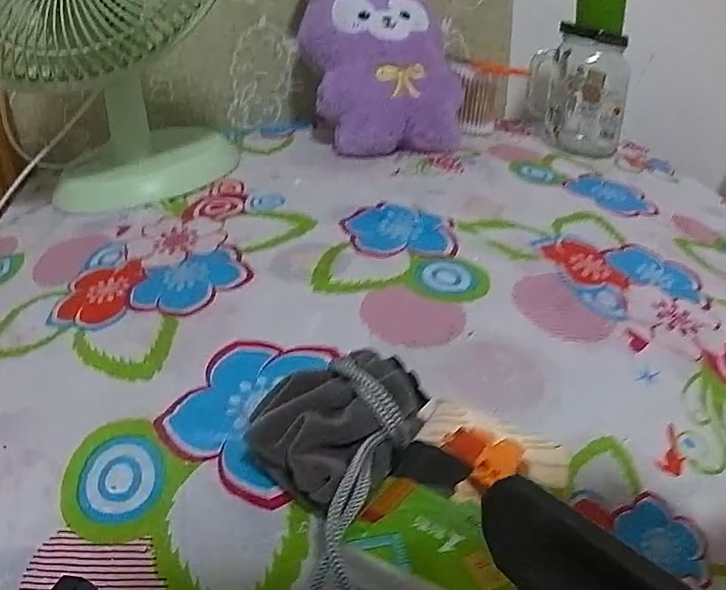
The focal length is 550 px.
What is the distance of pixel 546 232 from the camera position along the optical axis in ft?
1.24

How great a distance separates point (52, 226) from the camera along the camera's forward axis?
400 millimetres

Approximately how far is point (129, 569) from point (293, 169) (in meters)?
0.37

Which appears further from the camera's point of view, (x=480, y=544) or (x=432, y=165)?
(x=432, y=165)

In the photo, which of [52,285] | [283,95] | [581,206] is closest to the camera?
[52,285]

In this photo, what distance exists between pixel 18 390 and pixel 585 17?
0.58m

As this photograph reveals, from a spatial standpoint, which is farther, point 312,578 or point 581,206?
point 581,206

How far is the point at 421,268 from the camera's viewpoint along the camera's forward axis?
1.066 feet

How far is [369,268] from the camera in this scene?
325 millimetres

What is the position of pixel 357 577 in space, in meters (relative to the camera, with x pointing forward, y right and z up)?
(0.151, -0.001, -0.085)

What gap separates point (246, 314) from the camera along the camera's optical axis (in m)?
0.28

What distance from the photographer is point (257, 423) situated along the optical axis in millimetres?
182

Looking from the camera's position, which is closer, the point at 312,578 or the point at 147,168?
the point at 312,578

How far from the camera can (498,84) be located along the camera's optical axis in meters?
0.56

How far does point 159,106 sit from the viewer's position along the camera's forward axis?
0.55 m

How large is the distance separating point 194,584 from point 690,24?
881mm

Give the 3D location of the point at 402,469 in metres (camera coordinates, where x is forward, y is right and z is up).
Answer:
(0.170, 0.013, -0.056)

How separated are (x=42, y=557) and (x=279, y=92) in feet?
1.75

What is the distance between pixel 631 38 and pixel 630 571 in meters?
0.78

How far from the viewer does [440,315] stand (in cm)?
28.5

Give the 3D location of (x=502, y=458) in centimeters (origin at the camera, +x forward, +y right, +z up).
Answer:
(17.7, 4.8, -5.4)

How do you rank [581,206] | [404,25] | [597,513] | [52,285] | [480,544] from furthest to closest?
[404,25], [581,206], [52,285], [597,513], [480,544]

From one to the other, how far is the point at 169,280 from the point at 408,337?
0.15 meters
